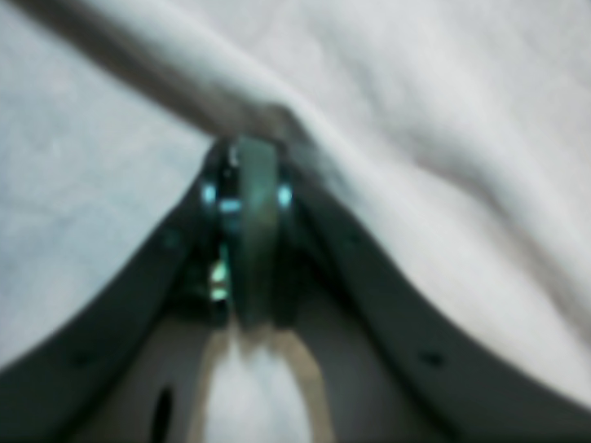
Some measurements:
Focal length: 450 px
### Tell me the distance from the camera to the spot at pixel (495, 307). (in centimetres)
12.4

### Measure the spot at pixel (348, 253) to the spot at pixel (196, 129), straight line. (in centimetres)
7.3

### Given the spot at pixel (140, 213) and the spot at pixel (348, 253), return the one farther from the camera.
spot at pixel (140, 213)

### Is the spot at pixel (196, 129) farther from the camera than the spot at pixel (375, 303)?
yep

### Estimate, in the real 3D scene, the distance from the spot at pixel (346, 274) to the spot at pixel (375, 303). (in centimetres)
0.8

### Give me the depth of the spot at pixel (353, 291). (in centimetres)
7.3

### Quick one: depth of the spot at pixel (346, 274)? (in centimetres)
7.7

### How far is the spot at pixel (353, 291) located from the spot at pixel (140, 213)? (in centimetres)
8.4

